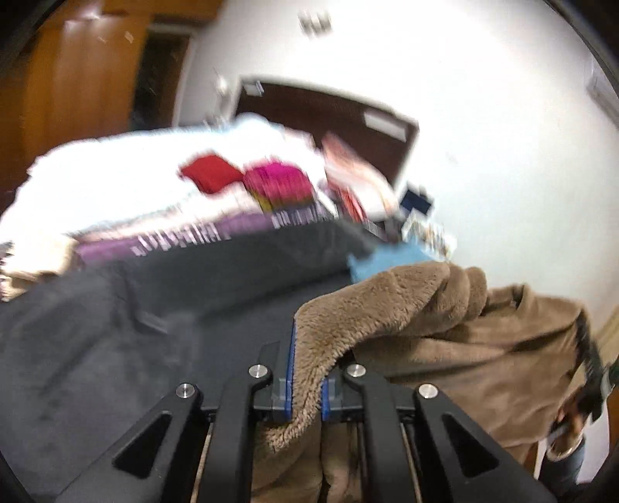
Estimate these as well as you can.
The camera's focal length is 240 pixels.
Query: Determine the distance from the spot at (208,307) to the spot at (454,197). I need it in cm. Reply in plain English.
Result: Between the spot at (208,307) and the spot at (454,197), the distance is 144.2 cm.
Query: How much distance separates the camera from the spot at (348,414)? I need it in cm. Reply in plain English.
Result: Measured from the camera, the spot at (348,414) is 6.5 cm away.
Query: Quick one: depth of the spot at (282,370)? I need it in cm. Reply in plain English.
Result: Looking through the camera, the spot at (282,370) is about 7.8 cm away.
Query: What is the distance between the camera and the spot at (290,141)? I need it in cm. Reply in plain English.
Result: The distance from the camera to the spot at (290,141) is 145.6 cm.
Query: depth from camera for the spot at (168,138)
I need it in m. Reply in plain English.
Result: Seen from the camera, the spot at (168,138) lies at a depth of 1.248 m.
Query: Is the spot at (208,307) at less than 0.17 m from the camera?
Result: no
